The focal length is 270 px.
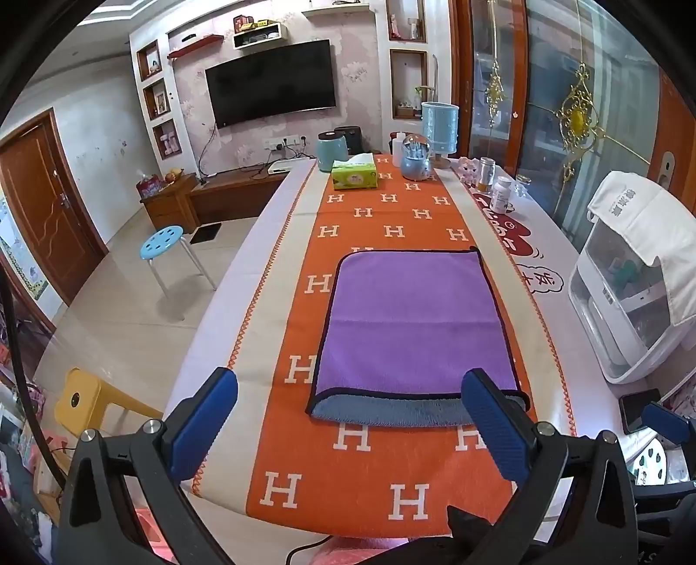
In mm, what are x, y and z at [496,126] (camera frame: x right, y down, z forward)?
(750, -842, 988)

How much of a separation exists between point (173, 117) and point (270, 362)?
2.704 metres

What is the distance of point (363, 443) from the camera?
0.289 m

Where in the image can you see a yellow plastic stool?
(87, 400)

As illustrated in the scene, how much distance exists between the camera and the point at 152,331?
142.0cm

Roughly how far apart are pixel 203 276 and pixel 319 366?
5.630 feet

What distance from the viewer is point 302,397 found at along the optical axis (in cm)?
33.8

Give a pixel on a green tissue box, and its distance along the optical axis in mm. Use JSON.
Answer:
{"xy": [355, 174], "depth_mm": 733}

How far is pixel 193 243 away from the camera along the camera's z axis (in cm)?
206.5

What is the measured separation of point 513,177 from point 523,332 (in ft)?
2.738

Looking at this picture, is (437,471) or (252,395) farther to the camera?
(252,395)

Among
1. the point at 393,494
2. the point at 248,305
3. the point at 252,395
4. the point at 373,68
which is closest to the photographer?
the point at 393,494

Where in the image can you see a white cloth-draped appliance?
(631, 278)

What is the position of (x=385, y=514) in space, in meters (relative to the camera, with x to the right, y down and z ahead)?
(0.044, 0.247, 0.222)

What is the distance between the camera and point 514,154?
810mm

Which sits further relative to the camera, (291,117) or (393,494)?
(291,117)

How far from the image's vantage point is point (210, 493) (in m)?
0.237

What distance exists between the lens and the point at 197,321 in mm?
1458

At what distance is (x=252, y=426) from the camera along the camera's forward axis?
309mm

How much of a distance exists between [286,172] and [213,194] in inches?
28.24
